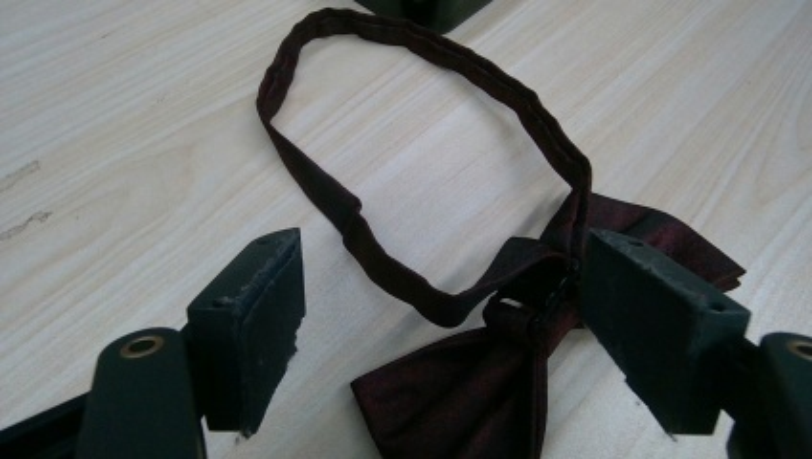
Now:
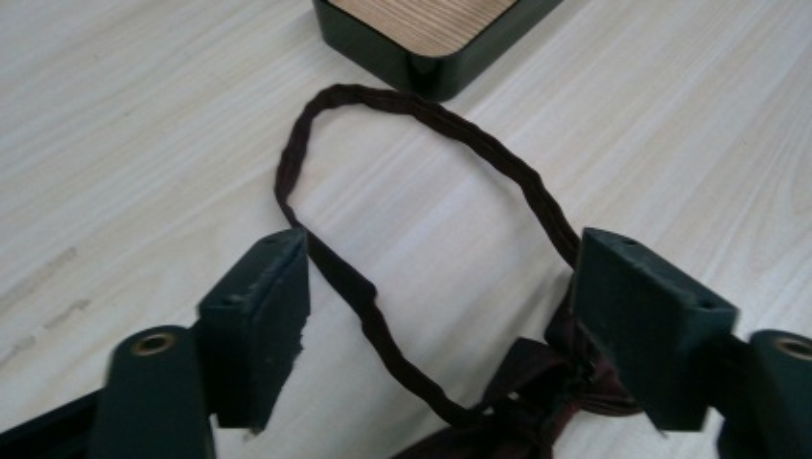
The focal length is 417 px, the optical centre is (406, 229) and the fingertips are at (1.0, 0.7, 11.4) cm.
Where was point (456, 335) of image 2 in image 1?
[446, 255]
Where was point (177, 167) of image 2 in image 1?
[155, 87]
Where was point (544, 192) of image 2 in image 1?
[543, 111]
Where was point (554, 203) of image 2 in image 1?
[552, 118]
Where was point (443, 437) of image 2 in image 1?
[428, 351]
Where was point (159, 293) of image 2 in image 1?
[128, 207]
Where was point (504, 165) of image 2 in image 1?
[501, 92]
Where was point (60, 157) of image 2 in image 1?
[29, 74]
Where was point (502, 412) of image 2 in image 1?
[494, 319]
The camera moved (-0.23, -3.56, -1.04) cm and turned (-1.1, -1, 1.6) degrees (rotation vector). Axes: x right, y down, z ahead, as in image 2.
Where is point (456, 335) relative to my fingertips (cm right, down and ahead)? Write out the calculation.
Match in image 1: (446, 255)
Lens distortion: small
With the camera's turn undone = (446, 255) rotated by (1.1, 1, -1.6) degrees = (454, 246)
Disparity in y = 246 − 335 = -89 px
Pixels from centre = 246 − 229 = 17 px
Depth = (focal length × move down − pixels from centre × move ahead) ÷ disparity = (417 × (-3.56) − 17 × (-1.04)) ÷ (-89) = (-1484.52 − (-17.68)) ÷ (-89) = -1466.84 ÷ (-89) = 16.5 cm
Right of the camera = (x − centre x) × depth ÷ focal length = (456 − 406) × 16.5 ÷ 417 = 2.0 cm
Down from the camera = (y − centre y) × depth ÷ focal length = (335 − 229) × 16.5 ÷ 417 = 4.2 cm
Offset = (right, down, depth) − fingertips = (2.0, 4.2, 16.5) − (1.0, 0.7, 11.4) = (1.0, 3.5, 5.1) cm
Would the fingertips close on that exact spot? no
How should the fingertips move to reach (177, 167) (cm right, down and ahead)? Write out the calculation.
Match in image 1: (155, 87)
Lens distortion: small
With the camera's turn undone = (155, 87) rotated by (1.1, 1, -1.6) degrees = (159, 86)
Disparity in y = 86 − 167 = -81 px
Pixels from centre = 86 − 229 = -143 px
Depth = (focal length × move down − pixels from centre × move ahead) ÷ disparity = (417 × (-3.56) − (-143) × (-1.04)) ÷ (-81) = (-1484.52 − 148.72) ÷ (-81) = -1633.24 ÷ (-81) = 20.2 cm
Right of the camera = (x − centre x) × depth ÷ focal length = (177 − 406) × 20.2 ÷ 417 = -11.1 cm
Down from the camera = (y − centre y) × depth ÷ focal length = (167 − 229) × 20.2 ÷ 417 = -3.0 cm
Offset = (right, down, depth) − fingertips = (-11.1, -3.0, 20.2) − (1.0, 0.7, 11.4) = (-12.1, -3.7, 8.8) cm
Would the fingertips close on that exact spot? no
